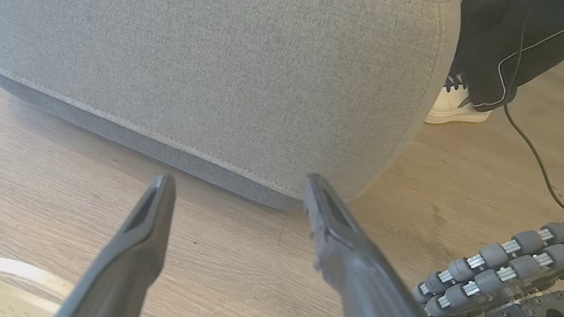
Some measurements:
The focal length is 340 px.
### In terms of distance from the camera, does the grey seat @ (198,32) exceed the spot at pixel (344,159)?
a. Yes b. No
b

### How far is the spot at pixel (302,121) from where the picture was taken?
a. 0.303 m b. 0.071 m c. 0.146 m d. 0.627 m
a

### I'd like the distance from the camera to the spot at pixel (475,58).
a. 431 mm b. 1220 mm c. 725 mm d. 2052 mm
c

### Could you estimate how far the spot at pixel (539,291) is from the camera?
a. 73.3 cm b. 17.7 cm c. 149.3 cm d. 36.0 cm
d

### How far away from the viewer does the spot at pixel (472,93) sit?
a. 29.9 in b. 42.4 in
a

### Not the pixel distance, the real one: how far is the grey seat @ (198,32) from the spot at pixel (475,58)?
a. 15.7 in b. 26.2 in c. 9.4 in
b

